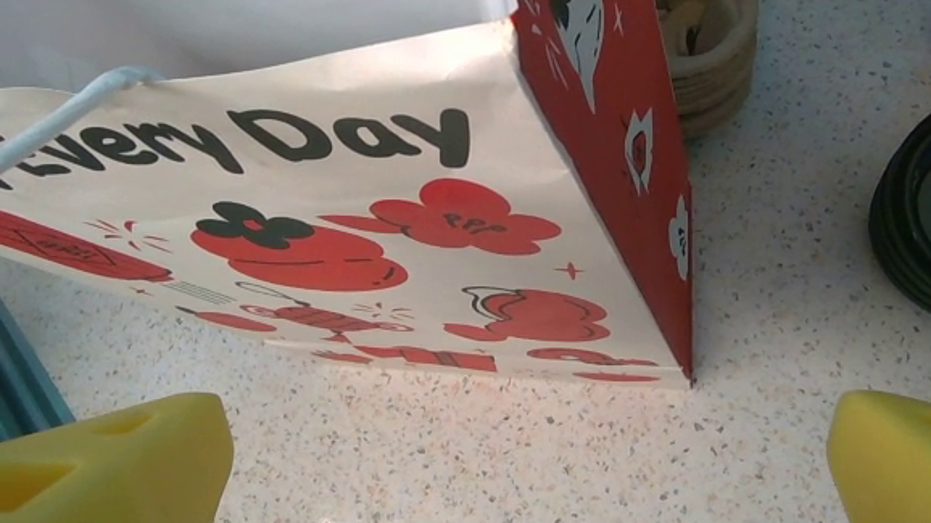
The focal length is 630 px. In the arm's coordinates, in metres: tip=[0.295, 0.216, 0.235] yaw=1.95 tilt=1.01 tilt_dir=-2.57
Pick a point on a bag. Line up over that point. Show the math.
Bag: at (456, 195)
Spot straight below the gripper: (672, 505)
Offset right in the image ≈ -0.014 m
Offset up in the image ≈ 0.042 m
Image right, in the arm's axes = (cos(yaw), sin(yaw)) = (cos(1.95), sin(1.95)) = (-0.370, 0.929)
Image up, in the arm's axes = (-sin(yaw), cos(yaw)) = (-0.929, -0.370)
Move = offset right × image right + offset up × image up = -0.014 × (-0.370, 0.929) + 0.042 × (-0.929, -0.370) = (-0.034, -0.029) m
Goal = tip + move = (0.295, 0.216) + (-0.034, -0.029) = (0.261, 0.187) m
Distance to move = √((-0.034)² + (-0.029)²) = 0.045 m
Already lined up (within 0.02 m)? 0.045 ≥ 0.02, so no
